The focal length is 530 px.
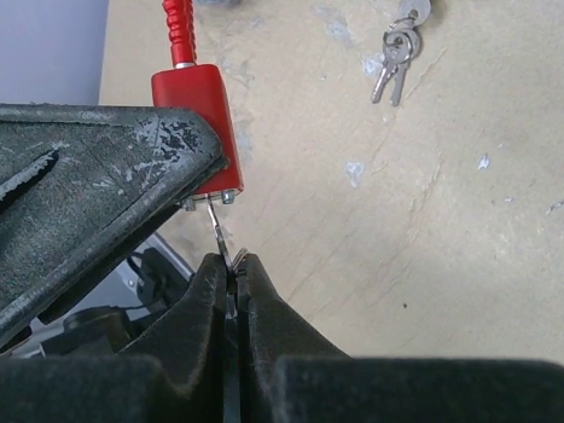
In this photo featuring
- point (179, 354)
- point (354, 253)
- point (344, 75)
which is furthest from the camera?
point (354, 253)

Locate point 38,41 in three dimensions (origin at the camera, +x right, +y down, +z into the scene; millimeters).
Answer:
(-257, -178, 529)

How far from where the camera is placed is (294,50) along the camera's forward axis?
1.188 ft

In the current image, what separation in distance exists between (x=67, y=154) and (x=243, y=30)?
0.309 meters

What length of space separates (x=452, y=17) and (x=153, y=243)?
1.184 ft

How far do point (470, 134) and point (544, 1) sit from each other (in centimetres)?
7.1

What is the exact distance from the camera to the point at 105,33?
0.534m

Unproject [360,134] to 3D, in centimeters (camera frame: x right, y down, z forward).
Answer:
(4.9, -4.9, 33.9)

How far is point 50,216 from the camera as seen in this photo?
110 mm

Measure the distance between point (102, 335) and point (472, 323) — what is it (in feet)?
0.884

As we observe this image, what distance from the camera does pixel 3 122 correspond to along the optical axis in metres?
0.108

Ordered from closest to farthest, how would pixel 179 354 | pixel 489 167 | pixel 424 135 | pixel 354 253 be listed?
pixel 179 354 < pixel 489 167 < pixel 424 135 < pixel 354 253

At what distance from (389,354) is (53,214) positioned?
294mm

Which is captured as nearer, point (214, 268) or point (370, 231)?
point (214, 268)

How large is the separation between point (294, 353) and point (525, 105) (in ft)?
0.765

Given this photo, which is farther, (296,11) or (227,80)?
(227,80)

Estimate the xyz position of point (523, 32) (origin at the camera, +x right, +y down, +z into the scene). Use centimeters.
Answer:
(11.6, -8.6, 26.1)

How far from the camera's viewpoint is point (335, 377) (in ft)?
0.112

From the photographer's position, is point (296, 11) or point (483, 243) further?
point (296, 11)

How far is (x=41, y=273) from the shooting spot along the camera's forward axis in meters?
0.109

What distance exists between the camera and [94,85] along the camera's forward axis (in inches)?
23.70

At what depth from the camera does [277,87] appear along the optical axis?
0.380m

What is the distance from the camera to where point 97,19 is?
0.559 meters
